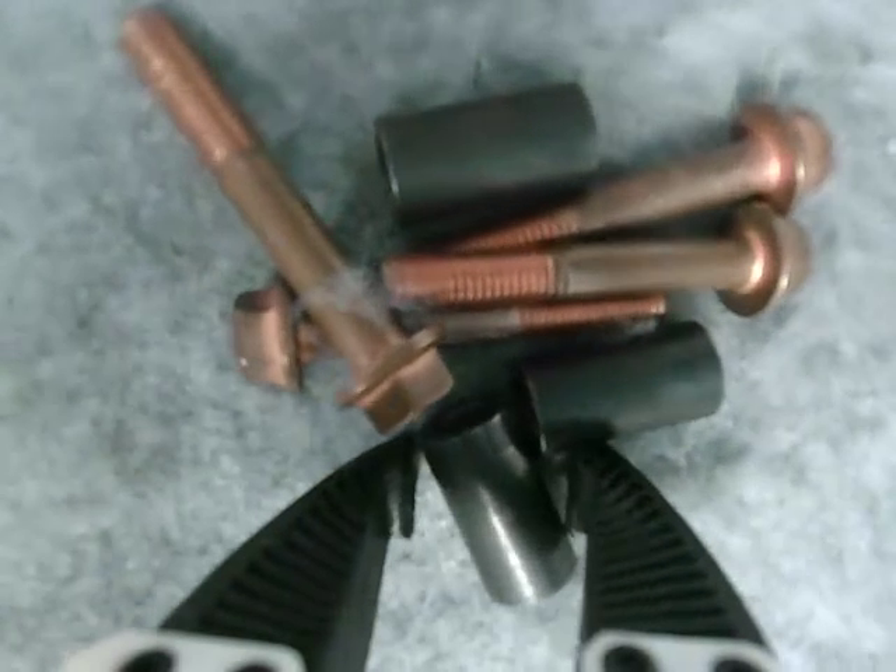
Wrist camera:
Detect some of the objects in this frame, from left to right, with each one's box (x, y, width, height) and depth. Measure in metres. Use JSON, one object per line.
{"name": "copper flange bolt", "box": [122, 8, 330, 425], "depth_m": 0.087}
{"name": "copper flange bolt", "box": [384, 203, 427, 112], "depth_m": 0.105}
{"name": "copper flange bolt", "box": [426, 294, 240, 49], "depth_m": 0.103}
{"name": "copper flange bolt", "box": [451, 104, 381, 148], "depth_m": 0.104}

